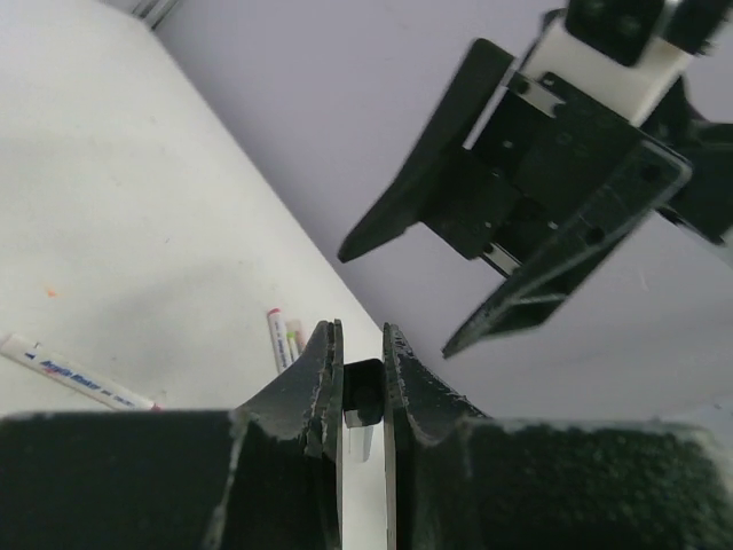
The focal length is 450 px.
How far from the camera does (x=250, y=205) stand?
57.8cm

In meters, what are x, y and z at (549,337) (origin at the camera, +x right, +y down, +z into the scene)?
(0.273, 0.087, 0.671)

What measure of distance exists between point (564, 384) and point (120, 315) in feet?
2.02

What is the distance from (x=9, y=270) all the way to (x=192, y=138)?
0.34m

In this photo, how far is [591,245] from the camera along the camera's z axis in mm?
191

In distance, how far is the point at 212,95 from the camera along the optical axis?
70.0 cm

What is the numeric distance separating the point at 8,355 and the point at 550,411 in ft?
2.24

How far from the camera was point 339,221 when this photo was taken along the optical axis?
0.70 meters

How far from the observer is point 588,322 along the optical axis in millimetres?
653

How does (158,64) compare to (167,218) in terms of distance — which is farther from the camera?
(158,64)

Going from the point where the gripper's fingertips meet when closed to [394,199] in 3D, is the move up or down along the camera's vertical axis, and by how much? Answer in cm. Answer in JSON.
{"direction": "up", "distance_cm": 5.5}

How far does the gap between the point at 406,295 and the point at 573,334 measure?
25.5 centimetres

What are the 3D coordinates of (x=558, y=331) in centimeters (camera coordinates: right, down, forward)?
(28.5, 7.8, 66.6)

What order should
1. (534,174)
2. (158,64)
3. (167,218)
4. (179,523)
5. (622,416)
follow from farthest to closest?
(622,416), (158,64), (167,218), (534,174), (179,523)

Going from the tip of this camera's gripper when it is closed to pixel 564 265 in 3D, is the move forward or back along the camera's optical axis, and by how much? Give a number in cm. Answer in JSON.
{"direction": "forward", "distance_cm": 4.3}

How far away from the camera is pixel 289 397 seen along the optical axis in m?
0.09

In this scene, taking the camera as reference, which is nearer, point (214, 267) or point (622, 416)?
point (214, 267)

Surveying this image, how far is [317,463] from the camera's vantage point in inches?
3.17

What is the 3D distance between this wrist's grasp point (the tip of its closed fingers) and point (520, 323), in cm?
10.6

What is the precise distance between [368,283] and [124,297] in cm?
42.7

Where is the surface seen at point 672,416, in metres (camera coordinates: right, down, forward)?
(0.450, 0.202, 0.653)

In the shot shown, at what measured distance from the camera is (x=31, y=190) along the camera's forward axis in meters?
0.32

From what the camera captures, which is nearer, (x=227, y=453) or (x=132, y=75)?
(x=227, y=453)

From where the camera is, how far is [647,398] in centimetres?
65.6

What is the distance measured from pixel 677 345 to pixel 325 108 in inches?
24.14

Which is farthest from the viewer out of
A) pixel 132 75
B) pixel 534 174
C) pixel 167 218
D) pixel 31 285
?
pixel 132 75

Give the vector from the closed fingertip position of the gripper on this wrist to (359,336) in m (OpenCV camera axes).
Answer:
(-0.011, 0.059, 0.461)
